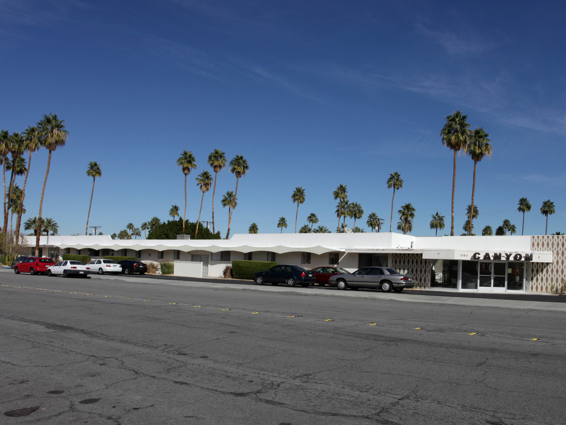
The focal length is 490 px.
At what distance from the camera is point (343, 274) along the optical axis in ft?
99.4

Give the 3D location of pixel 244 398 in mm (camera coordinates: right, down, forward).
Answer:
(-501, 2428, 6434)

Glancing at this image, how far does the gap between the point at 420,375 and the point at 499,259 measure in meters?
27.0

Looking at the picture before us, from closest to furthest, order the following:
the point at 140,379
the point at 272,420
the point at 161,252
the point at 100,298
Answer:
the point at 272,420, the point at 140,379, the point at 100,298, the point at 161,252

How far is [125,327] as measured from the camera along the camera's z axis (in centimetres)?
1238

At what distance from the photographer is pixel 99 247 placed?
56989 mm

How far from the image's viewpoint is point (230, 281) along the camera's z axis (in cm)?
3758

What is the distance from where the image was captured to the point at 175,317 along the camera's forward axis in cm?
1441

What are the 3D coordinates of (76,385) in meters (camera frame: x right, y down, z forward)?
(-2.93, 2.46, 7.10)

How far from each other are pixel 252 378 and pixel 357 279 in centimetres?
2249

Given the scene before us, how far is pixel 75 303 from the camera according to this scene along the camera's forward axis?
705 inches

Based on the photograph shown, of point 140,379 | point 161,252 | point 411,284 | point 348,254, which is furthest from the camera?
point 161,252

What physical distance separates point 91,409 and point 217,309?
10.7 m

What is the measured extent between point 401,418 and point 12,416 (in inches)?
176

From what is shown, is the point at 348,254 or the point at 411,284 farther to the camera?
the point at 348,254

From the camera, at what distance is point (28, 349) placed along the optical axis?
31.9ft

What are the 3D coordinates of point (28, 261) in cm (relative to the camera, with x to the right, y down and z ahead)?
(-2087, 406, 4128)

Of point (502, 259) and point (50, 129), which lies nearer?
point (502, 259)

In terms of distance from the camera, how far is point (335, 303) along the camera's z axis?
66.8ft

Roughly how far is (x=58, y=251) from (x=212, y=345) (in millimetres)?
61511

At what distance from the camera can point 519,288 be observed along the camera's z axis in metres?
32.6

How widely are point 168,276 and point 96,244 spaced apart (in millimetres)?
18050

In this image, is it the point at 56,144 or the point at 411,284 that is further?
the point at 56,144
